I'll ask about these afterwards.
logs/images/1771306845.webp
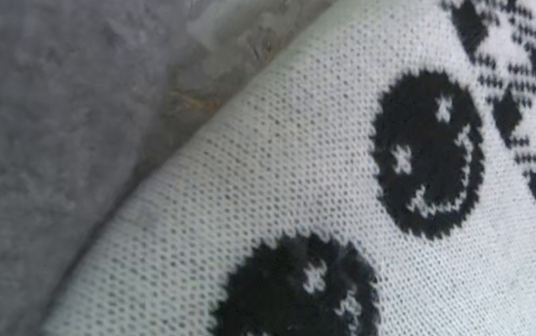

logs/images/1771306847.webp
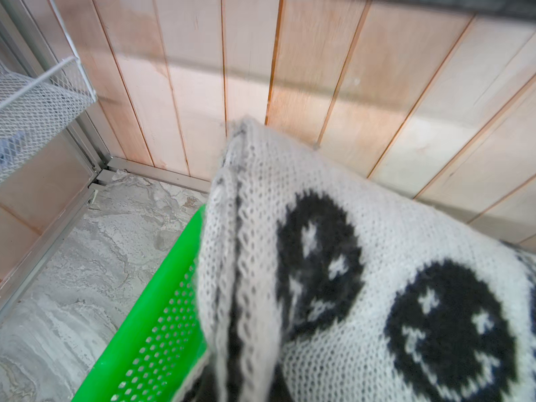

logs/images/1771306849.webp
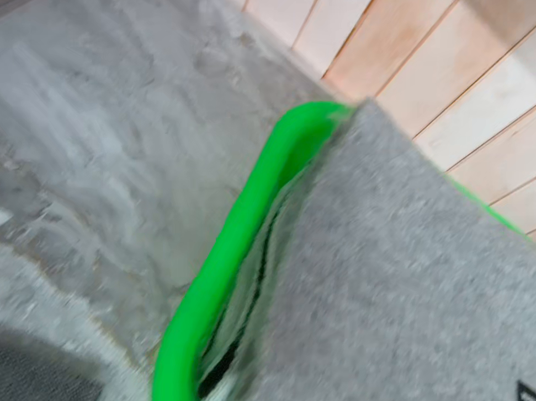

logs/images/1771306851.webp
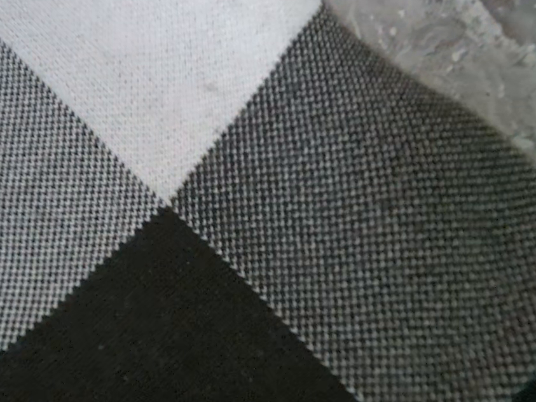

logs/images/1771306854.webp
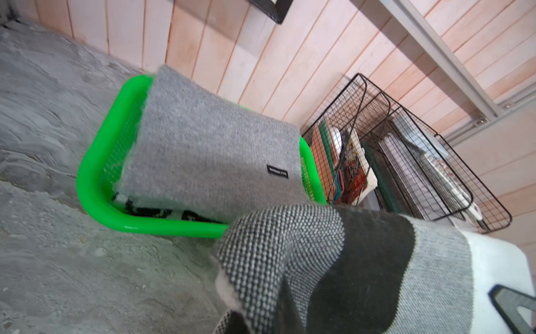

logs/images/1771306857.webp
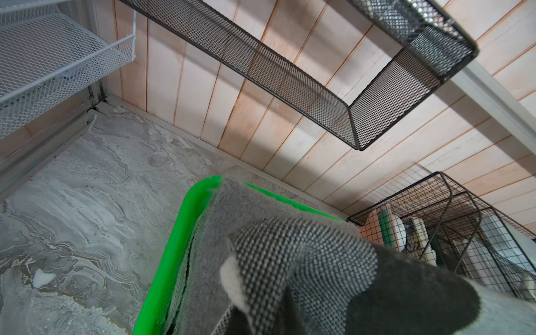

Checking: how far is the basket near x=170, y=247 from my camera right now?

The camera is 23.8 cm from the basket near x=170, y=247.

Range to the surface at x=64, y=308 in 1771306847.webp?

It's about 22.7 cm away.

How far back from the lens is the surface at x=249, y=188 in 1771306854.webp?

Roughly 27.7 cm from the viewpoint.

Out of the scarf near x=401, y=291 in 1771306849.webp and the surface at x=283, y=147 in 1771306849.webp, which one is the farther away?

My answer is the surface at x=283, y=147 in 1771306849.webp.

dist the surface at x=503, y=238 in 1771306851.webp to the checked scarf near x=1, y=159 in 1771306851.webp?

~14.2 cm

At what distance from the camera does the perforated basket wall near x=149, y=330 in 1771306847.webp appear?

Maybe 15.1 cm.

